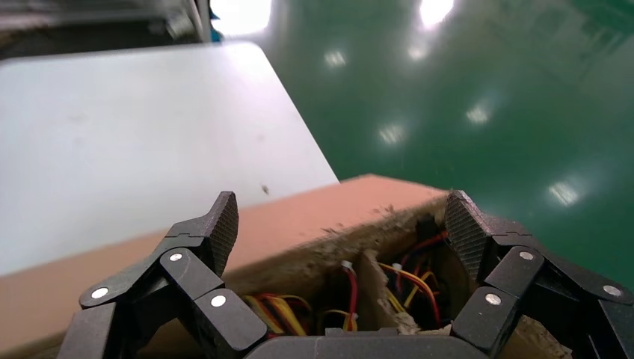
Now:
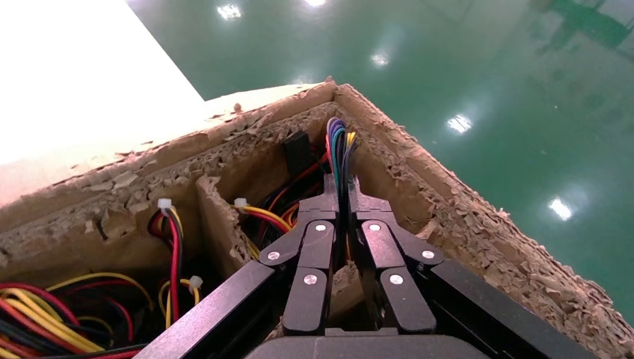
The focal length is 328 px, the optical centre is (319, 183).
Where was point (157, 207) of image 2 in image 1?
[340, 265]
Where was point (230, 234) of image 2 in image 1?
[380, 290]
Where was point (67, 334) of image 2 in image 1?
[299, 330]
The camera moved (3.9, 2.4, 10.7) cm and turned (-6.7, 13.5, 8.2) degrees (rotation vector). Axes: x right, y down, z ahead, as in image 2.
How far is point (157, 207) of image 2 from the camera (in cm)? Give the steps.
In image 1: (340, 265)
Lens distortion: small
Corrected for the turn = (340, 265) rotated by (6.7, -13.5, -8.2) degrees = (271, 227)
Shift in x = 271 - 157 = 114 px
Pixels from centre = 271 - 319 = -48 px
Depth = (focal length × move right - pixels from centre × move ahead) / shift = (328 × 3.9 - (-48) × 10.7) / 114 = (1279.2 - (-513.6)) / 114 = 1792.8 / 114 = 15.7 cm
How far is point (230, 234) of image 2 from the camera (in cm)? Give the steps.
In image 1: (380, 290)
Lens distortion: small
Corrected for the turn = (380, 290) rotated by (6.7, -13.5, -8.2) degrees = (313, 243)
Shift in x = 313 - 230 = 83 px
Pixels from centre = 313 - 319 = -6 px
Depth = (focal length × move right - pixels from centre × move ahead) / shift = (328 × 3.9 - (-6) × 10.7) / 83 = (1279.2 - (-64.2)) / 83 = 1343.4 / 83 = 16.2 cm
